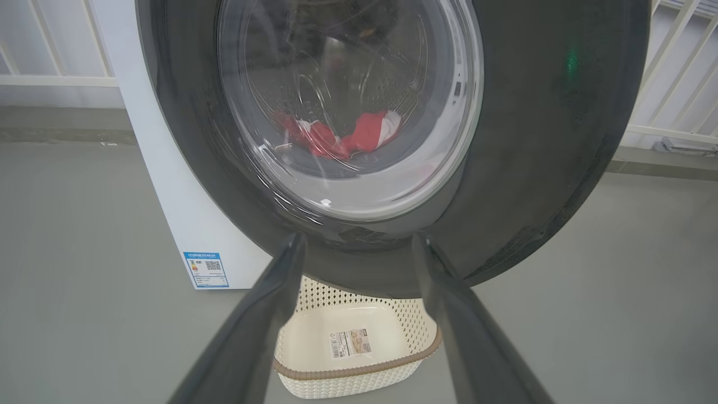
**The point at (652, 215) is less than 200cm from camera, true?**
Yes.

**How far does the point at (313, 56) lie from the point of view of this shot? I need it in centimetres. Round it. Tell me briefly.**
43cm from the camera.

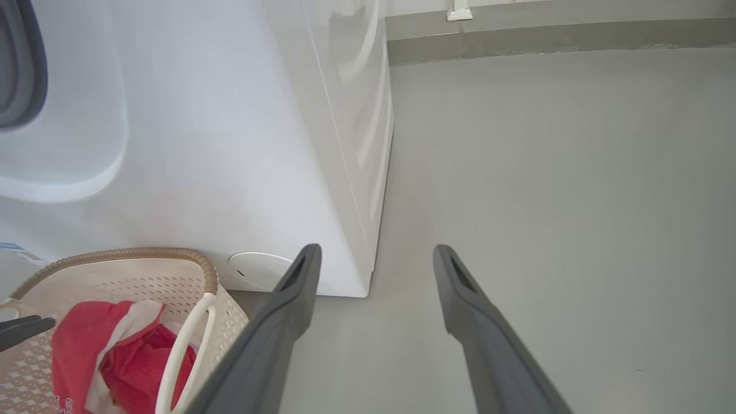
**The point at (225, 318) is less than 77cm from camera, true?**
Yes.

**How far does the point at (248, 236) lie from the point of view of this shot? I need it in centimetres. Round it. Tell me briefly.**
30cm from the camera.

